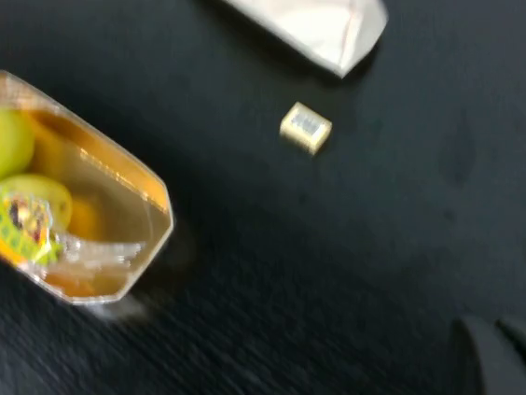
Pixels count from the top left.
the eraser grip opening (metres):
0.04
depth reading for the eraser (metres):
0.44
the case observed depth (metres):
0.45
